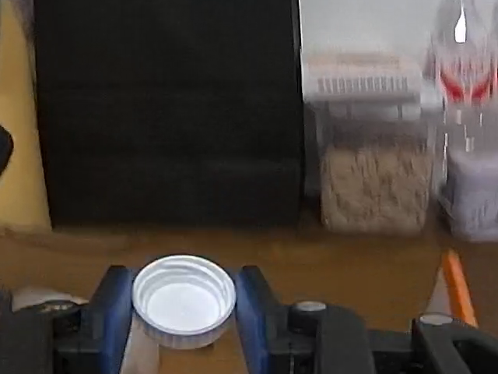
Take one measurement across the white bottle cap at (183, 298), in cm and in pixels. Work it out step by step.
Physical span ≈ 2.1 cm
Edges: (181, 255), (187, 349)
Span in the image = √((187 − 181)² + (349 − 255)²) = 94 px
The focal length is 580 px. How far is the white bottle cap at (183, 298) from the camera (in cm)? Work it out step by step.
Depth = focal length × physical span / span in the image = 580 × 2.1 / 94 = 13.0 cm
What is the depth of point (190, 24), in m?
0.510
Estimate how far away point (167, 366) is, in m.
0.323
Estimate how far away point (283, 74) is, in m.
0.493
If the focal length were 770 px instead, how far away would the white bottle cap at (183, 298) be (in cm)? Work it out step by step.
Depth = focal length × physical span / span in the image = 770 × 2.1 / 94 = 17.2 cm
